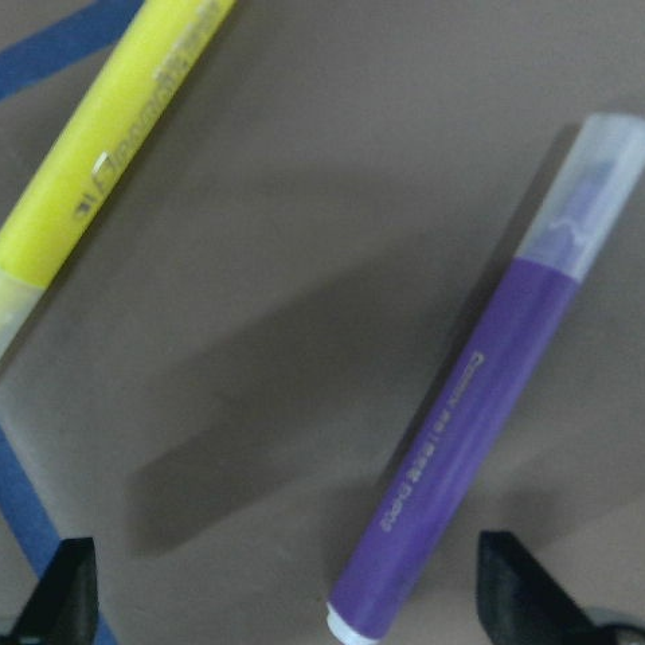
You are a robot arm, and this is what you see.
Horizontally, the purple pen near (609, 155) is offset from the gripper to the right.
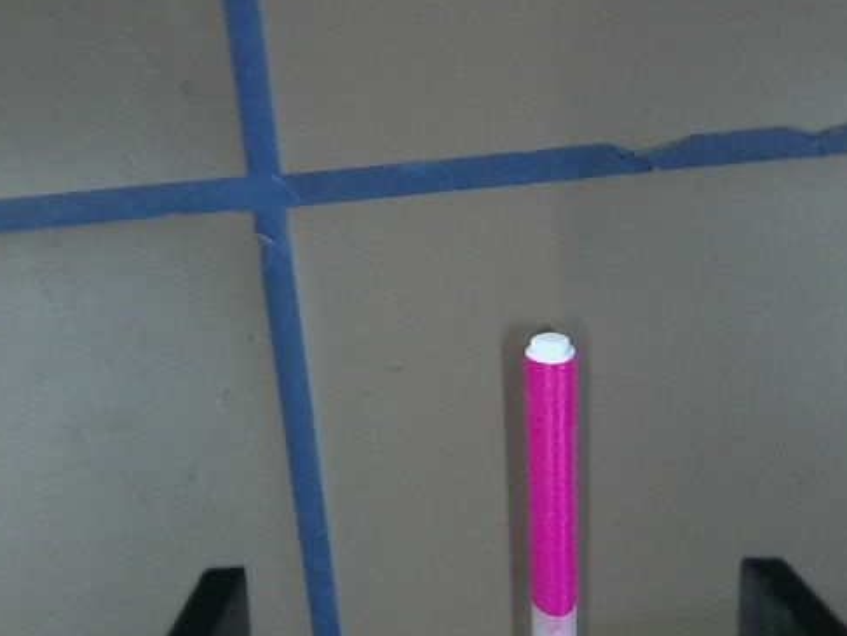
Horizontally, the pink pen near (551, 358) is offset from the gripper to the right.
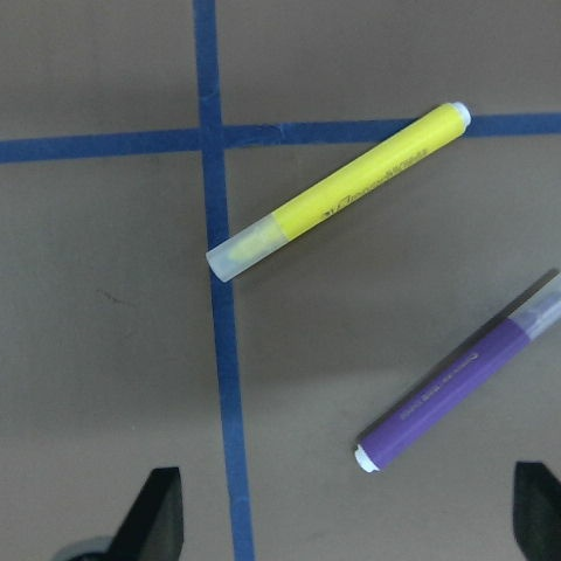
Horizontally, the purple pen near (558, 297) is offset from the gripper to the right.
